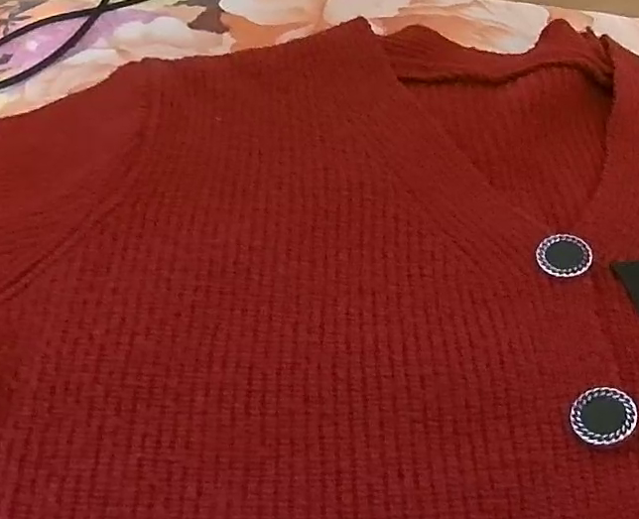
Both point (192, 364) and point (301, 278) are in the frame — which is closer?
point (192, 364)

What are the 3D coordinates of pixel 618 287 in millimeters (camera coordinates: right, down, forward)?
(112, 8, 262)

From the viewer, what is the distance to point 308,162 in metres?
0.303

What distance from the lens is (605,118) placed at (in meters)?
0.344

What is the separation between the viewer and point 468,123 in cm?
32.9

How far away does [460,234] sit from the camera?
10.87 inches

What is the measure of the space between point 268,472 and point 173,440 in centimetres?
3.0

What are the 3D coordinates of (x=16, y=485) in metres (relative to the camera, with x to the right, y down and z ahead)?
(-0.088, 0.063, 0.194)

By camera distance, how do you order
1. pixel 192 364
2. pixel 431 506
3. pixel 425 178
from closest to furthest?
pixel 431 506
pixel 192 364
pixel 425 178

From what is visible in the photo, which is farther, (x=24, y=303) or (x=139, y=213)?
(x=139, y=213)

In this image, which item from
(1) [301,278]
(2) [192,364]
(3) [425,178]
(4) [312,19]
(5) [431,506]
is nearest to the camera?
(5) [431,506]

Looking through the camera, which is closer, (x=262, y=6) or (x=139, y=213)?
(x=139, y=213)

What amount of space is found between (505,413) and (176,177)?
0.159 meters

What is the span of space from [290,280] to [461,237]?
0.223 feet

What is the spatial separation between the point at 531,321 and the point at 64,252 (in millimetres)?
168

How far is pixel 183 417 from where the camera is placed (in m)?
0.216

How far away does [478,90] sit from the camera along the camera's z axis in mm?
349

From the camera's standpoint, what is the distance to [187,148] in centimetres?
30.8

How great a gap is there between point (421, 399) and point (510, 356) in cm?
3.6

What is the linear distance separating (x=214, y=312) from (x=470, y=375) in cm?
8.6

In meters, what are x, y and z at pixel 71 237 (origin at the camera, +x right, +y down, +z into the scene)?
(-0.092, -0.010, 0.267)

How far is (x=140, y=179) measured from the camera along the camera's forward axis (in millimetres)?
291

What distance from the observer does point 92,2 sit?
41.1 centimetres
